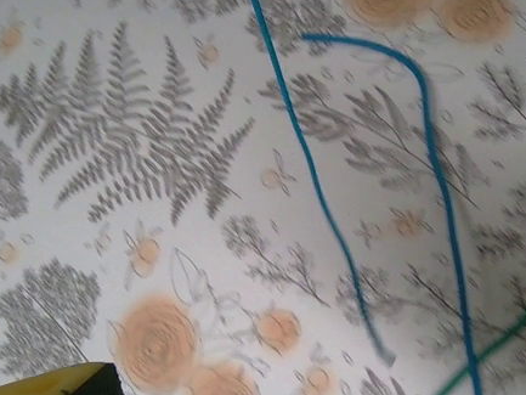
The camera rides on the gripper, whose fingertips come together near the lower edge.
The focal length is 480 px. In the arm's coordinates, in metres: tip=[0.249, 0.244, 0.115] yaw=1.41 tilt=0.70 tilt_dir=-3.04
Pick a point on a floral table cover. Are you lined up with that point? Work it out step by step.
Floral table cover: at (131, 219)
Where the gripper would land if lowered straight down: (392, 347)
Gap right in the picture ≈ -0.121 m
Gap up in the picture ≈ 0.058 m
Picture right, in the arm's axes = (cos(yaw), sin(yaw)) = (cos(1.41), sin(1.41)) = (0.160, 0.987)
Picture up, in the arm's axes = (-sin(yaw), cos(yaw)) = (-0.987, 0.160)
Move = gap right * picture right + gap up * picture up = -0.121 * (0.160, 0.987) + 0.058 * (-0.987, 0.160) = (-0.077, -0.110) m
Goal = tip + move = (0.249, 0.244) + (-0.077, -0.110) = (0.172, 0.134) m
Length of the move = sqrt((-0.077)^2 + (-0.110)^2) = 0.134 m
Lined up (within 0.02 m)? 0.134 >= 0.02, so no
